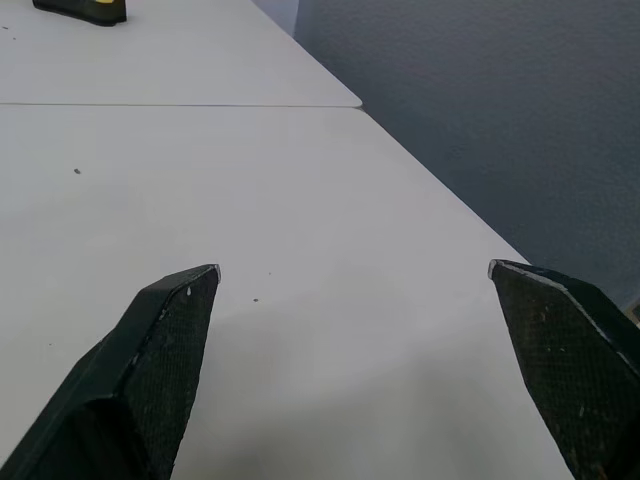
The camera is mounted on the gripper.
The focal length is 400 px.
Less than 11 centimeters from the camera: is that where point (566, 450) is?
Yes
From where the camera sits, does point (422, 435) lie nearer than point (98, 18)?
Yes
Tell which is farther away: point (483, 51) or point (401, 155).
Point (483, 51)
Camera distance of point (427, 50)?
About 44.5 centimeters
What's the distance from my viewpoint to point (547, 342)?
About 7.7 centimeters
